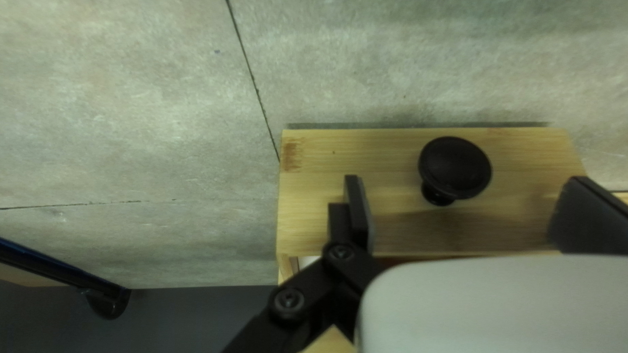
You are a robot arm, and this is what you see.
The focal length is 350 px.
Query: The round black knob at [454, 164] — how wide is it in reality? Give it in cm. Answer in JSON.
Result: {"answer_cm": 3.1}
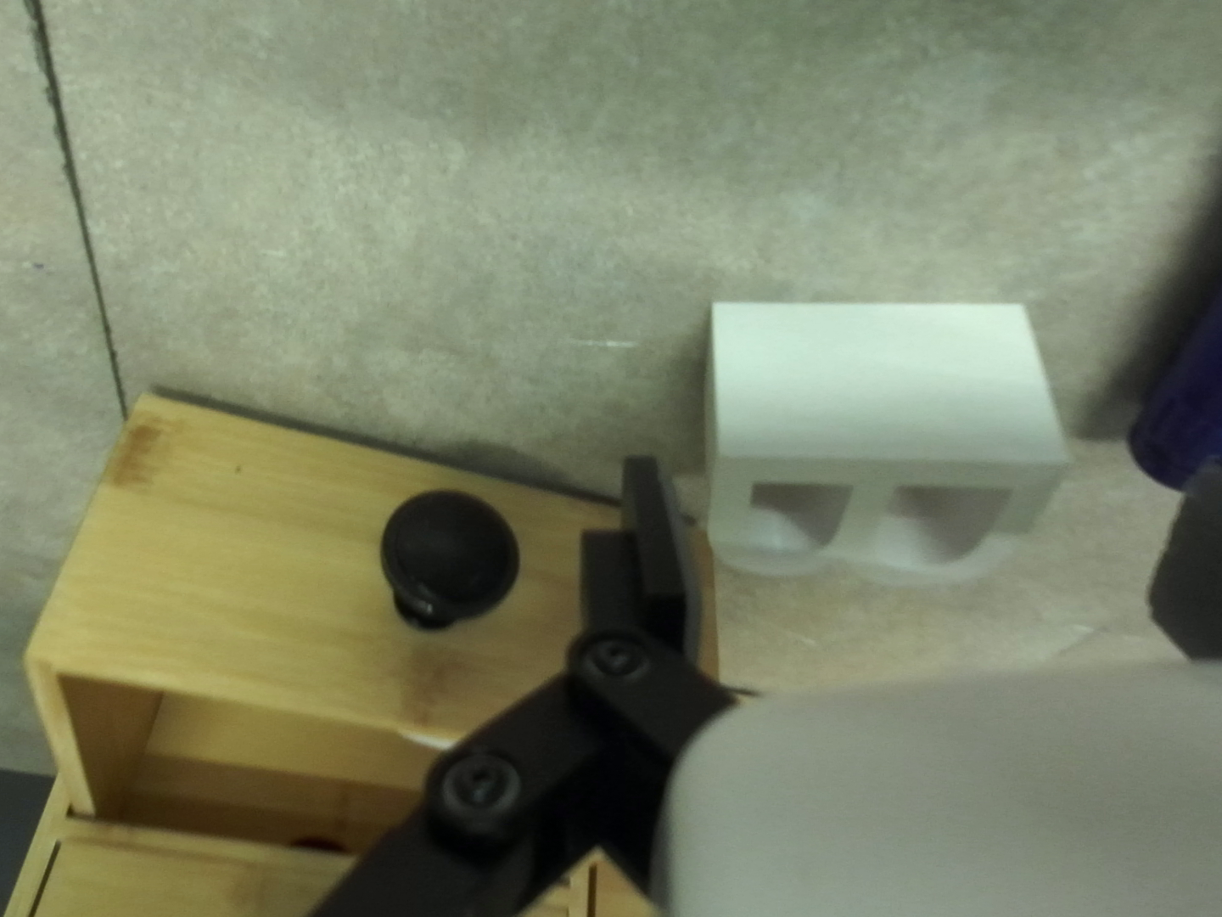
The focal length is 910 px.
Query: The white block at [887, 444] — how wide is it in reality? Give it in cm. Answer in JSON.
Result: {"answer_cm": 6.5}
